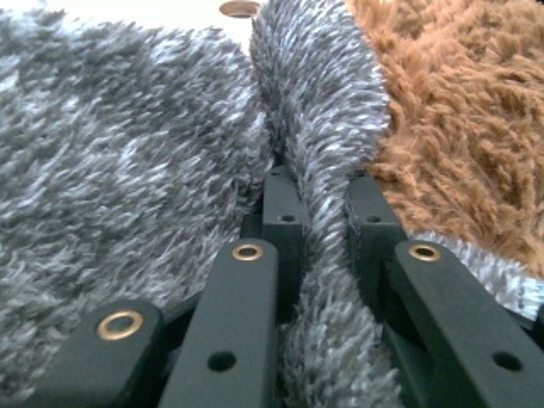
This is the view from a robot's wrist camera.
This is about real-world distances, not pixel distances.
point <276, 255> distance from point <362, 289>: 2 centimetres
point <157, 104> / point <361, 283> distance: 9 centimetres
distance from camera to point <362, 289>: 8 centimetres
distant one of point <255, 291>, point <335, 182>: point <335, 182>
